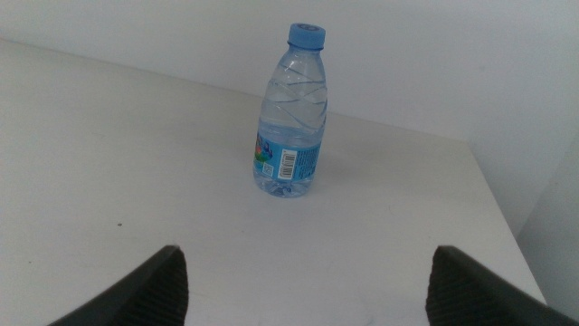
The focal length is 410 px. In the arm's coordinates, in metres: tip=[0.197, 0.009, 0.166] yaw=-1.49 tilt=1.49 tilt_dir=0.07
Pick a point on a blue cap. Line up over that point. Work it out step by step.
Blue cap: at (306, 34)
Spot straight below the gripper: below the image
Offset right in the image ≈ 0.002 m
Offset up in the image ≈ 0.270 m
Image right, in the arm's axes = (cos(yaw), sin(yaw)) = (cos(-1.49), sin(-1.49)) = (0.081, -0.997)
Image up, in the arm's axes = (-sin(yaw), cos(yaw)) = (0.997, 0.081)
Move = offset right · image right + offset up · image up = 0.002 · (0.081, -0.997) + 0.270 · (0.997, 0.081) = (0.269, 0.020) m
Target = tip + move = (0.197, 0.009) + (0.269, 0.020) = (0.466, 0.029) m
Length of the move = √(0.269² + 0.020²) = 0.270 m
Lined up before the move (within 0.02 m)? 0.270 ≥ 0.02, so no
